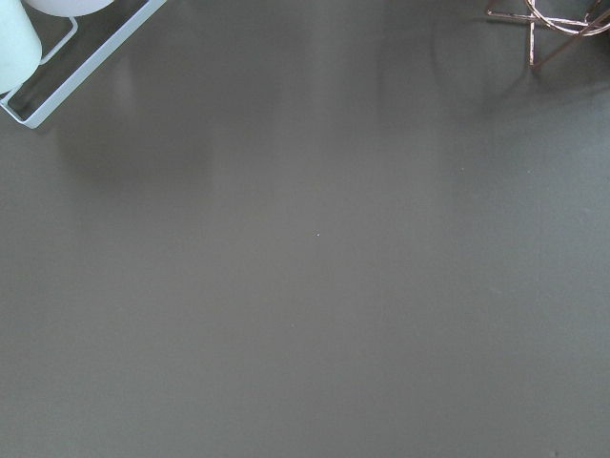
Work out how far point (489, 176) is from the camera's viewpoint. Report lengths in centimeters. 36.3
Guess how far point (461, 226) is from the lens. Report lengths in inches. 14.2
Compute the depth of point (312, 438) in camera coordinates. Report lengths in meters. 0.346
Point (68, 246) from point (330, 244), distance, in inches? 8.2
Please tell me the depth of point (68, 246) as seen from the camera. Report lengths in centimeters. 34.9
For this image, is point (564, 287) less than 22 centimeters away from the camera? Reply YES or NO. NO
